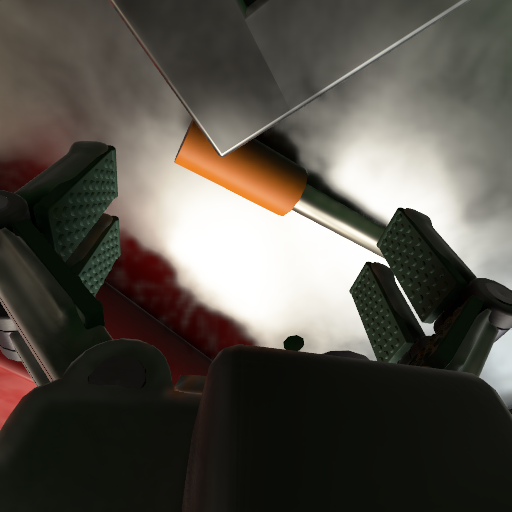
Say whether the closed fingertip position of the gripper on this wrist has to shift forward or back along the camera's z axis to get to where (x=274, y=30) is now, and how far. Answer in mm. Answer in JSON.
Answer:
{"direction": "back", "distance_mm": 52}

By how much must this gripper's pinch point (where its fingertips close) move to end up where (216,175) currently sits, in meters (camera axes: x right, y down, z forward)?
(-0.017, -0.026, 0.008)

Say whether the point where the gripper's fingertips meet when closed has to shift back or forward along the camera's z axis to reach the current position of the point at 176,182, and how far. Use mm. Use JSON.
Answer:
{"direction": "forward", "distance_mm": 40}

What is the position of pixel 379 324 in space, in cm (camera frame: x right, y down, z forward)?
(5.2, 2.9, 12.9)

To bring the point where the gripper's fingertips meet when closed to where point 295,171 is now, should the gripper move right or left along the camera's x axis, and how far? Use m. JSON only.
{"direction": "right", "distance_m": 0.021}

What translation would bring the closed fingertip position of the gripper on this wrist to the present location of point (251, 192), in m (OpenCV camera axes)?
(-0.001, -0.020, 0.015)

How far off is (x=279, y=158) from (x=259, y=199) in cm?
2.2

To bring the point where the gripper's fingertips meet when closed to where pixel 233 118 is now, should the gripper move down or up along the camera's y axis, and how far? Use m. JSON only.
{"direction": "up", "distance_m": 0.032}

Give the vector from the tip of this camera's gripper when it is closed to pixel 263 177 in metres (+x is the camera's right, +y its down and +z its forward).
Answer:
(0.005, -0.026, 0.010)

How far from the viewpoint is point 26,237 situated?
6.7 cm

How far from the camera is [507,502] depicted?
0.024m

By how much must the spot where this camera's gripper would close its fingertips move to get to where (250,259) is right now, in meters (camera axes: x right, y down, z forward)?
(-0.002, 0.013, 0.076)

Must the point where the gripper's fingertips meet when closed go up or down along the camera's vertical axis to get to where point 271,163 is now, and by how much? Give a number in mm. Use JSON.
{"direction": "up", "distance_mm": 33}

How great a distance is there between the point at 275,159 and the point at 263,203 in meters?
0.022

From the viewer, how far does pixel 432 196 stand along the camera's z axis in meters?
0.184

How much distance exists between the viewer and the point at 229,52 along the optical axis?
87mm

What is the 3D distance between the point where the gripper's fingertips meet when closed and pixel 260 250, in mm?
72

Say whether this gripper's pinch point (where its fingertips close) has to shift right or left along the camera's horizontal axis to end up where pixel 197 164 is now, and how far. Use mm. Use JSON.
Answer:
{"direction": "left", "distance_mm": 25}

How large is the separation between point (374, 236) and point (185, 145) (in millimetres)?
115

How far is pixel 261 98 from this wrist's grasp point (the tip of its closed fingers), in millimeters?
55
